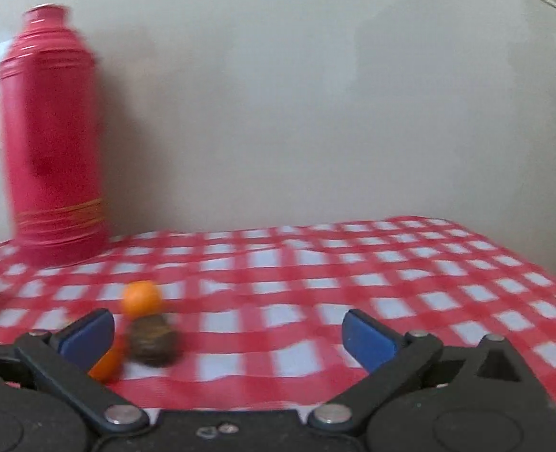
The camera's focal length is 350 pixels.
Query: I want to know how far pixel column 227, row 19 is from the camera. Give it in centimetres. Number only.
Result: 49.2
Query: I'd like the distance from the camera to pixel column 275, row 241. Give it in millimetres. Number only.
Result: 500
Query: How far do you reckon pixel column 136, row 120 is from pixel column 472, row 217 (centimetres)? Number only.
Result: 65.6
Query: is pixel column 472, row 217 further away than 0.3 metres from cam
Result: yes
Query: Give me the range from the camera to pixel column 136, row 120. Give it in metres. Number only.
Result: 0.510
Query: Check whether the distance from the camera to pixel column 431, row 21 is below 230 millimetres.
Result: no
